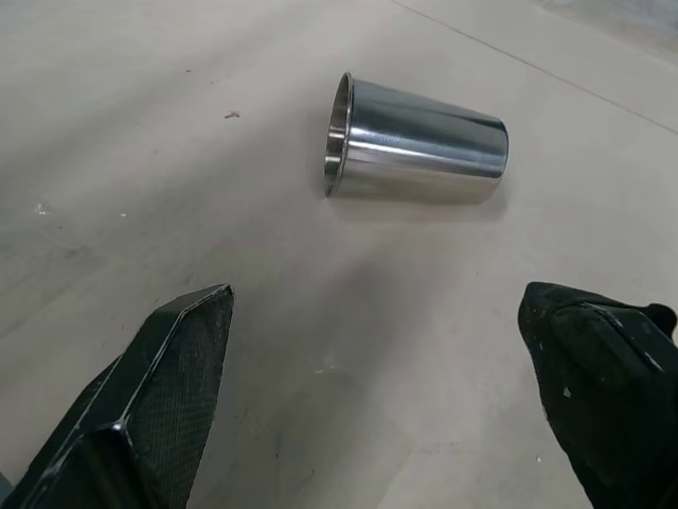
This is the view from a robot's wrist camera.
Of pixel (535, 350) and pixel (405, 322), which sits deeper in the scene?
pixel (405, 322)
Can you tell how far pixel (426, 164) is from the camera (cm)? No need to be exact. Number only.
19
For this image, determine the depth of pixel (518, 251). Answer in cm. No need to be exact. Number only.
20
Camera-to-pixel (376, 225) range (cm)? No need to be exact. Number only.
19
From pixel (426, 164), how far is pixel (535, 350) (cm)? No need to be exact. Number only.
12
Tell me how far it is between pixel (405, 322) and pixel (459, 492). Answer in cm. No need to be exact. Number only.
6
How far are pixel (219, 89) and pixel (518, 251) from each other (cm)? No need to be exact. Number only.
18
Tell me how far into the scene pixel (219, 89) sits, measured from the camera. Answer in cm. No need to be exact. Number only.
23
